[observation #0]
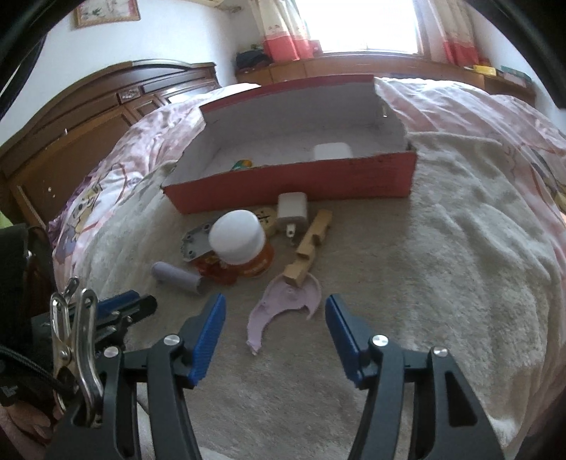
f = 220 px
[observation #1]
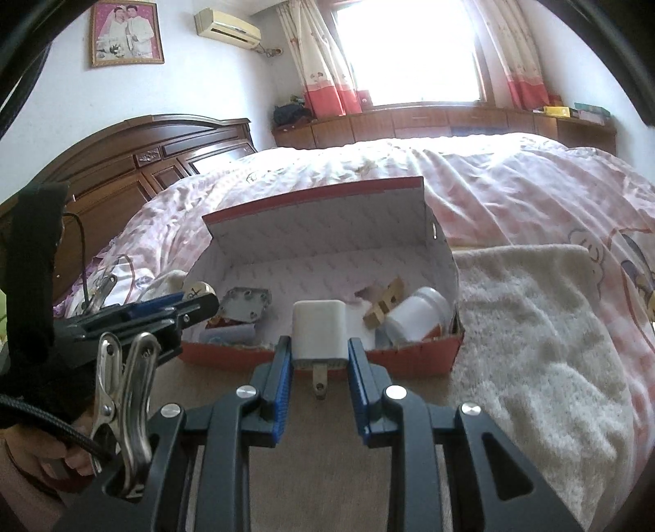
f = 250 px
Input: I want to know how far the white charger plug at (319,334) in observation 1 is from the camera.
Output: Around 4.3 inches.
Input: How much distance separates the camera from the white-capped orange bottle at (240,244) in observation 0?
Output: About 5.8 inches.
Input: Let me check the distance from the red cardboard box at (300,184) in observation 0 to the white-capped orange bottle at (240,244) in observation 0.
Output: It's about 3.4 inches.
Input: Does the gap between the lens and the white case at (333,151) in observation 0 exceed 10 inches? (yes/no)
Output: no
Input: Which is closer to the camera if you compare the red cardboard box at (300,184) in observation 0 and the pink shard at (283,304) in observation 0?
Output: The pink shard is nearer.
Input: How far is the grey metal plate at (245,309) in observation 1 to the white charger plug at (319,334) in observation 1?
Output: Roughly 6.3 inches in a straight line.
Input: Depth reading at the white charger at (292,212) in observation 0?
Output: 7.1 inches, roughly.
